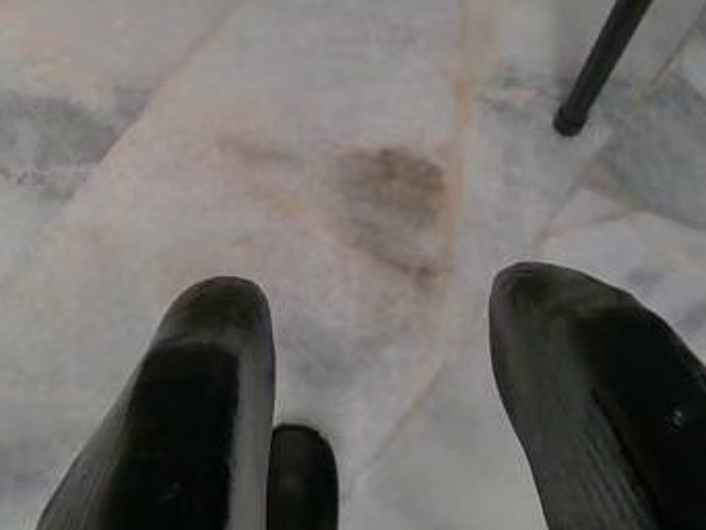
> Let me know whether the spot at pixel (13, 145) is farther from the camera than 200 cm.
no
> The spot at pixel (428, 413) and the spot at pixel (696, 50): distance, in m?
about 0.372 m
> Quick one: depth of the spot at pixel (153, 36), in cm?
about 67.6 cm
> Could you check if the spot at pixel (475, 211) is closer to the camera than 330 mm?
no
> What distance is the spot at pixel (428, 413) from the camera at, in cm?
about 65.8 cm
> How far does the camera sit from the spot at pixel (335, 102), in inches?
about 26.7 in
